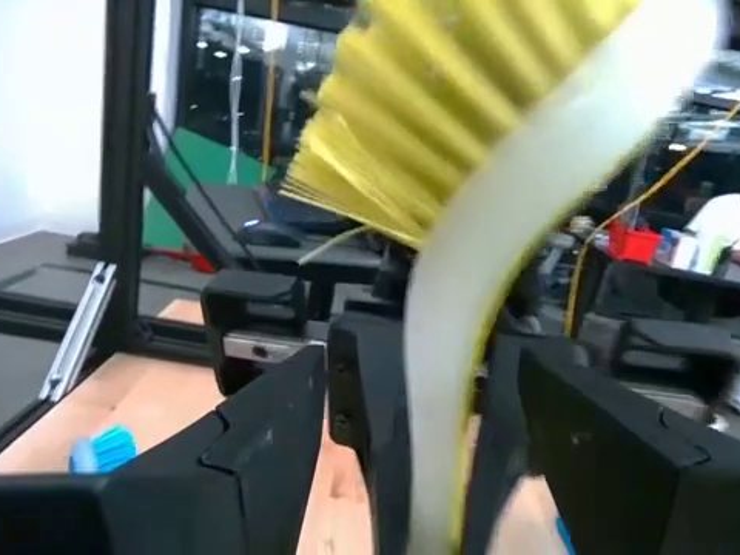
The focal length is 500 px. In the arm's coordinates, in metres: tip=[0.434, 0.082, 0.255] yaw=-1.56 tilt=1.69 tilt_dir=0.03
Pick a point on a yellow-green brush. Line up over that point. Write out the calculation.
Yellow-green brush: at (497, 232)
Going straight down, the gripper lands at: (427, 378)
Error right in the image: about 0.006 m
Error up in the image: about -0.011 m, ignoring height (the point only appears above the landing spot because of the viewpoint)
Image right, in the arm's axes = (cos(yaw), sin(yaw)) = (cos(-1.56), sin(-1.56)) = (0.011, -1.000)
Image up, in the arm's axes = (-sin(yaw), cos(yaw)) = (1.000, 0.011)
Move = error right * image right + error up * image up = 0.006 * (0.011, -1.000) + (-0.011) * (1.000, 0.011) = (-0.011, -0.006) m
New position = tip + move = (0.434, 0.082) + (-0.011, -0.006) = (0.423, 0.076) m
Length of the move = sqrt((-0.011)^2 + (-0.006)^2) = 0.013 m
Already lined up (within 0.02 m)? 0.013 < 0.02, so yes
